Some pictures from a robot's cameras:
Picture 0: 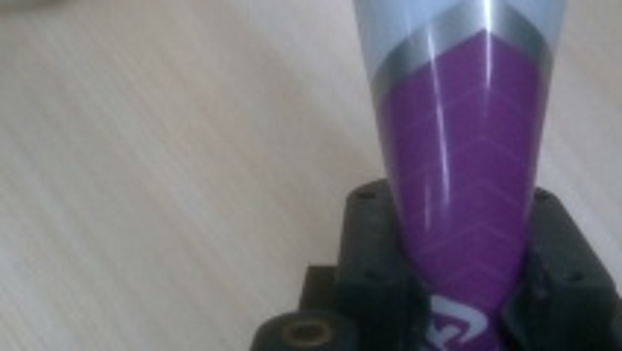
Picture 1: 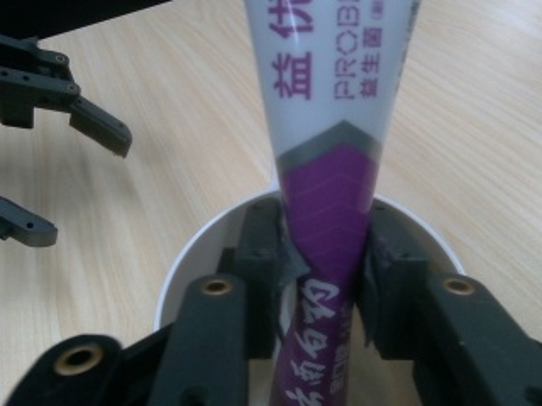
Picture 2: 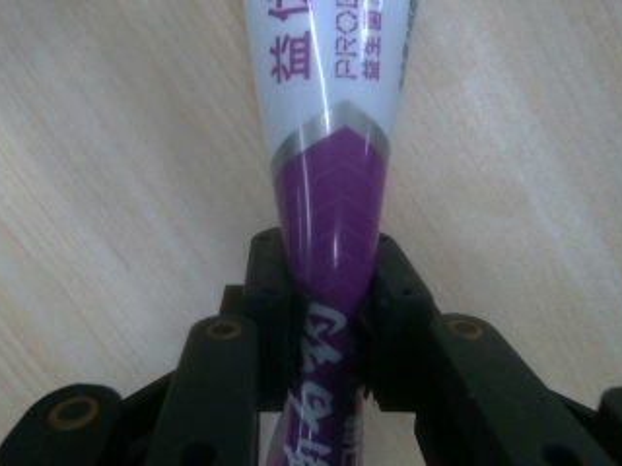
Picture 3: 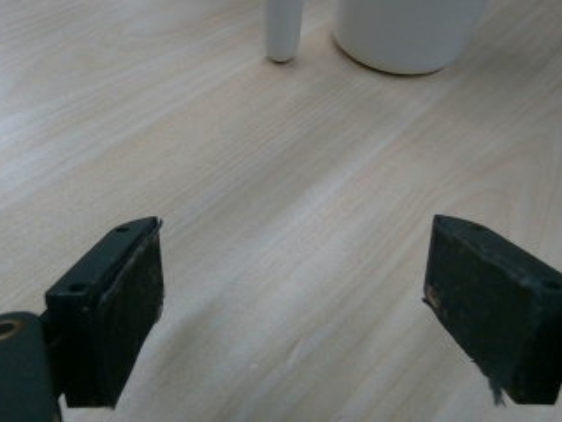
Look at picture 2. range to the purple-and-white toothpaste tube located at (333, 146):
7.3 centimeters
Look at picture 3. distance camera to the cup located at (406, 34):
18.1 centimeters
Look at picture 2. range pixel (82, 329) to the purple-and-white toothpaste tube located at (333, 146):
9.8 centimeters
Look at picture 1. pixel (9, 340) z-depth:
19.9 centimeters
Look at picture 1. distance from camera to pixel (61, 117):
32.5 centimeters
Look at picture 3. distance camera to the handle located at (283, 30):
18.0 centimeters
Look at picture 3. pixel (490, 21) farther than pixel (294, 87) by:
4.5 centimeters
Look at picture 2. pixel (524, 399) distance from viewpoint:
5.6 centimeters
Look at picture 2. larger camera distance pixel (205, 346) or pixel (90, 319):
pixel (90, 319)
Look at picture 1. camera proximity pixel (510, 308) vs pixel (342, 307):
pixel (342, 307)
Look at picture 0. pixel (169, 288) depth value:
19.6 centimeters
